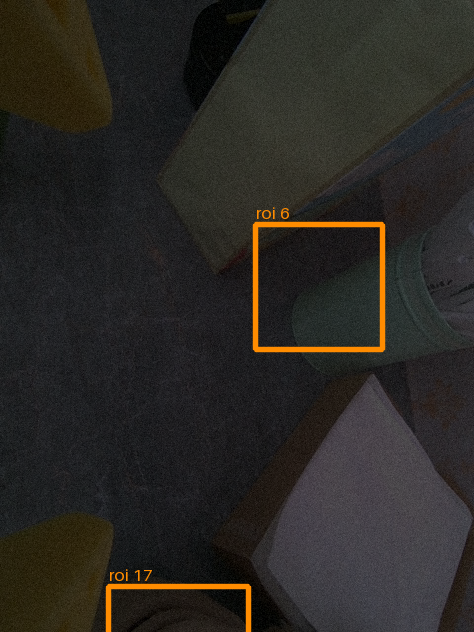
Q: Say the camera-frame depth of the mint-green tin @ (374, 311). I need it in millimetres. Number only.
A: 327
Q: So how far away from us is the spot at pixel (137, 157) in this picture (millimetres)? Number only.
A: 372
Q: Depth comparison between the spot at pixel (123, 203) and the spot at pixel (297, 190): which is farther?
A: spot at pixel (123, 203)
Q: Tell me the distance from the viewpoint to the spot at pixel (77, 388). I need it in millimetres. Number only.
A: 287
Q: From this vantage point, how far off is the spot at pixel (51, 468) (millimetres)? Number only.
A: 264
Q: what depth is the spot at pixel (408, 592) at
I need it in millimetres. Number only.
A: 334
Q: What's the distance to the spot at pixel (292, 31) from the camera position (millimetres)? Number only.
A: 221
